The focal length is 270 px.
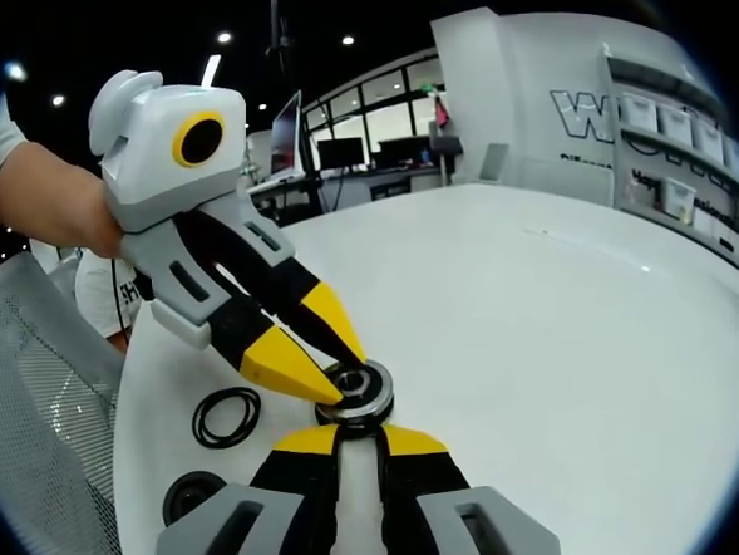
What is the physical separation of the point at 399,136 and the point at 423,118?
47.8cm

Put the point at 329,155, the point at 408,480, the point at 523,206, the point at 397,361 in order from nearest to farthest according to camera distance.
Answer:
1. the point at 408,480
2. the point at 397,361
3. the point at 523,206
4. the point at 329,155

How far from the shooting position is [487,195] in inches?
29.08

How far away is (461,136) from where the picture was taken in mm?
2122

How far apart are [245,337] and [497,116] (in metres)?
2.499

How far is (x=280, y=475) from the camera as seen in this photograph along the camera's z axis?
0.198ft

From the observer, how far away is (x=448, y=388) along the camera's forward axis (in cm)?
13.7

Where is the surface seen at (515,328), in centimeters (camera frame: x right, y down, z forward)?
(11.1, 3.7, 17.6)

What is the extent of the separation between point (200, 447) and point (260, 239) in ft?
0.419

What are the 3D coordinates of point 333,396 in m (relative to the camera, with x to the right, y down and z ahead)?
(-0.016, 0.053, 0.109)

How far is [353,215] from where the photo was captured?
1.982ft

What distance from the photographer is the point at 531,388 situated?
0.124 meters

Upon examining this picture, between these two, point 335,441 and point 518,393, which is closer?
point 335,441

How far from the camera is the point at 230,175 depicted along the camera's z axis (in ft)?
0.416

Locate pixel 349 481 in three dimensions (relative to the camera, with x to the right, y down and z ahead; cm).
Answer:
(-0.8, 9.1, 9.2)

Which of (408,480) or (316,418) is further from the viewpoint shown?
(316,418)

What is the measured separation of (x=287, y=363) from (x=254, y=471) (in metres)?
0.064

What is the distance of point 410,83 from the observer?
9.413ft

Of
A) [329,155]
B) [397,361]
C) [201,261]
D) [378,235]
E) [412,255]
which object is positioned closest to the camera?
[201,261]

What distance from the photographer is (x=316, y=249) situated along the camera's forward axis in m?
0.402

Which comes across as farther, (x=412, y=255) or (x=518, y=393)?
(x=412, y=255)

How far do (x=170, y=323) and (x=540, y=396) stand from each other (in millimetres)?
196

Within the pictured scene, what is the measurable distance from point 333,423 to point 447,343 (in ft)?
0.318
